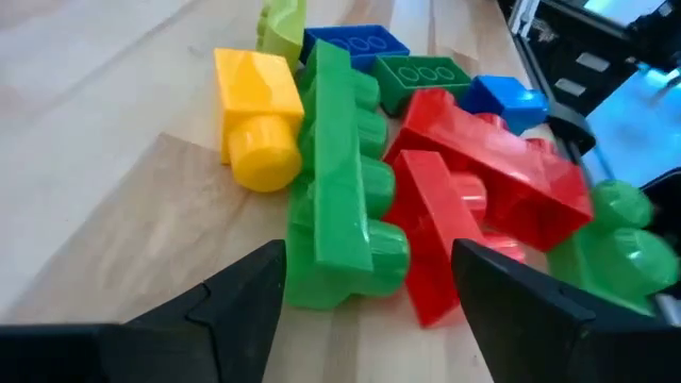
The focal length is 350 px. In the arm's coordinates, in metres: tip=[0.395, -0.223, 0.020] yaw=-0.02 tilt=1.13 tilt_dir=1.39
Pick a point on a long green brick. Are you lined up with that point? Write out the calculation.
Long green brick: at (341, 197)
Where the gripper would land if it went straight down: (374, 254)
Error right in the image ≈ -0.014 m
Error up in the image ≈ 0.014 m
Image right, in the arm's axes = (cos(yaw), sin(yaw)) = (cos(-0.02), sin(-0.02)) = (1.000, -0.020)
Image up, in the arm's axes = (-sin(yaw), cos(yaw)) = (0.020, 1.000)
Move = error right × image right + error up × image up = -0.014 × (1.000, -0.020) + 0.014 × (0.020, 1.000) = (-0.014, 0.014) m
New position = tip + move = (0.395, -0.223) + (-0.014, 0.014) = (0.381, -0.209) m
Length of the move = √((-0.014)² + 0.014²) = 0.01980 m
Lined up (within 0.02 m)? 0.01980 < 0.02, so yes
